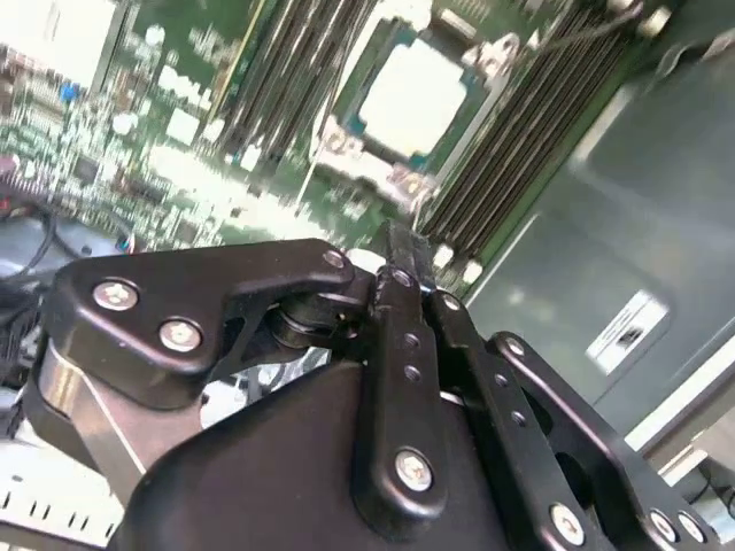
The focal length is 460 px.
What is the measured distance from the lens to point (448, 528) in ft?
0.208

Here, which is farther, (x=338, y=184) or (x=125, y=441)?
(x=338, y=184)

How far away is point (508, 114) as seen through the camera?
238 mm

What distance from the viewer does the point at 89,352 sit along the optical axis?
6.5 cm

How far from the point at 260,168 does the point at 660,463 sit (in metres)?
0.213

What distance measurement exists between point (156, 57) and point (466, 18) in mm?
152

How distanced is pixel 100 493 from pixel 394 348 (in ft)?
0.724

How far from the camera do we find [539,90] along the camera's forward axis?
23.4 centimetres

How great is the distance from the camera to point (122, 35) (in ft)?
0.699

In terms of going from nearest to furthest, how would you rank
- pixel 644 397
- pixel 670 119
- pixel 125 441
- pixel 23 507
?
pixel 125 441 → pixel 644 397 → pixel 670 119 → pixel 23 507

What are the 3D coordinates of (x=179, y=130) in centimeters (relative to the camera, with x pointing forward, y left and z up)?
(23.3, 9.6, 7.4)

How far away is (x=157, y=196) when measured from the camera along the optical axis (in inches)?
9.71

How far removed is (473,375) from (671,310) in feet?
0.346

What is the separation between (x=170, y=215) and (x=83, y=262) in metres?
0.194

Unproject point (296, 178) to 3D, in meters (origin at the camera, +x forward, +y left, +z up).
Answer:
(0.248, 0.038, 0.052)

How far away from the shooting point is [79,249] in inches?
10.65

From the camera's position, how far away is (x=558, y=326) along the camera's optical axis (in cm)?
20.3

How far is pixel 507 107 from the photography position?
237 millimetres

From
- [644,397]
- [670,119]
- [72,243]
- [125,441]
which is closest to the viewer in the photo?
[125,441]

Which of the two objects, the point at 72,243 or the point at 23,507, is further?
the point at 72,243

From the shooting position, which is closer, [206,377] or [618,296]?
[206,377]

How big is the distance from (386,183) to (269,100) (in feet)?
0.240

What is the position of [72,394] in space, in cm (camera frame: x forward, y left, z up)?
(6.9, 4.5, -1.9)
